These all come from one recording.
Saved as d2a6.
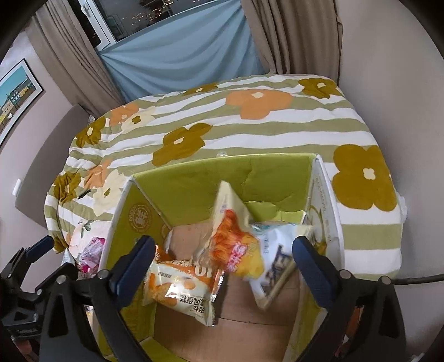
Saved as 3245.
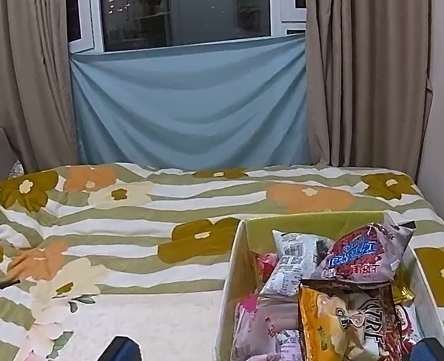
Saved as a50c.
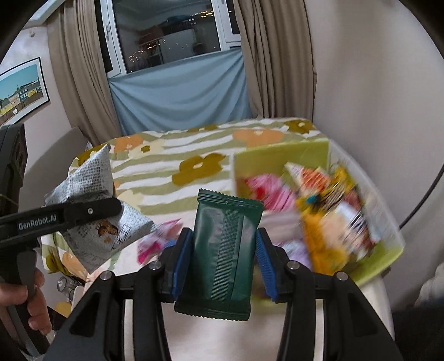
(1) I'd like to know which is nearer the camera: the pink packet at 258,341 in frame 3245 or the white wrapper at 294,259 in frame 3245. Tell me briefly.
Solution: The pink packet is nearer the lens.
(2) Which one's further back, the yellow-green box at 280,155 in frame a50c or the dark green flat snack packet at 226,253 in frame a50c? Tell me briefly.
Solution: Looks like the yellow-green box.
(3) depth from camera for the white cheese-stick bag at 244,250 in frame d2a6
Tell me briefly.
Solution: 0.161 m from the camera.
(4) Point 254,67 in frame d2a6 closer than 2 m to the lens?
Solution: Yes
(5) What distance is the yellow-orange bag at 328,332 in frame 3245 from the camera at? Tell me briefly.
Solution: Roughly 0.313 m.
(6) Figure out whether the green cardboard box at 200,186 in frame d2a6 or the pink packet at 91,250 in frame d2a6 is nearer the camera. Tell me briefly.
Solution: The green cardboard box is closest.
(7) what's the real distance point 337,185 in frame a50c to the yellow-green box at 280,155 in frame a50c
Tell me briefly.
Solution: It comes to 0.157 m.
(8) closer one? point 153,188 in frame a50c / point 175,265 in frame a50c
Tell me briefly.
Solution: That would be point 175,265 in frame a50c.
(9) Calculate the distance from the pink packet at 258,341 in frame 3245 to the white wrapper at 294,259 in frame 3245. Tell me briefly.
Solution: Just about 0.118 m.
